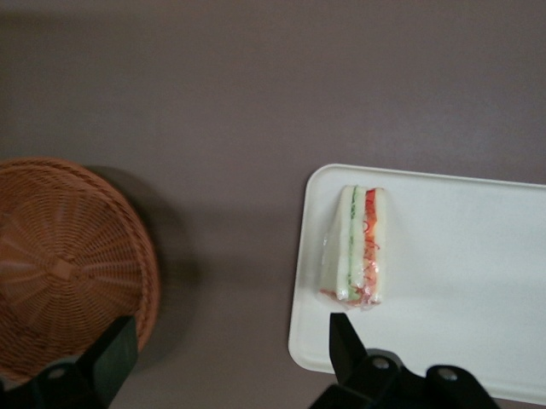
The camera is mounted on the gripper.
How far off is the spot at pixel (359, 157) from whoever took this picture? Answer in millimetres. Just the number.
402
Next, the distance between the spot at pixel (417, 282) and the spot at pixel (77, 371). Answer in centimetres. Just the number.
38.8
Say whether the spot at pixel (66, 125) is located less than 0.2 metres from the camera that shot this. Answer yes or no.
no
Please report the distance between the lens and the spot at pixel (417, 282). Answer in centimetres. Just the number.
40.7
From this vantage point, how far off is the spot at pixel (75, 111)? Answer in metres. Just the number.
0.429
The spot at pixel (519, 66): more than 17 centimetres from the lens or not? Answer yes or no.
yes
